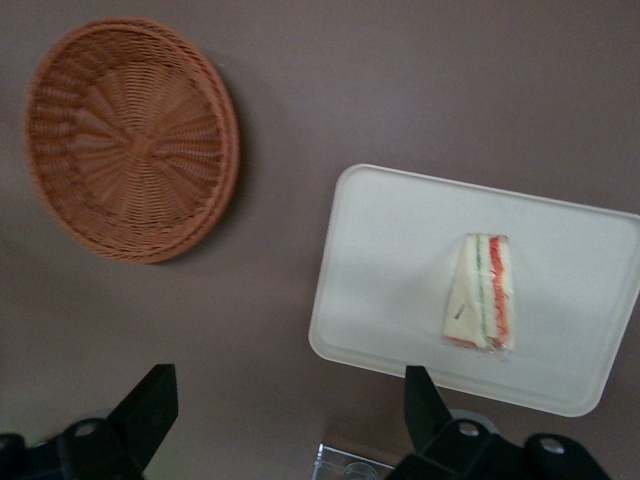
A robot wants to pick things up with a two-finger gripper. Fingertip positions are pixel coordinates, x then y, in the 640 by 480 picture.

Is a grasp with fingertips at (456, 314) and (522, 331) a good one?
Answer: Yes

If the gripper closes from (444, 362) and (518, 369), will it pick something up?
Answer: No

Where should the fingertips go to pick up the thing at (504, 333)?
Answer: [[459, 346], [523, 312]]

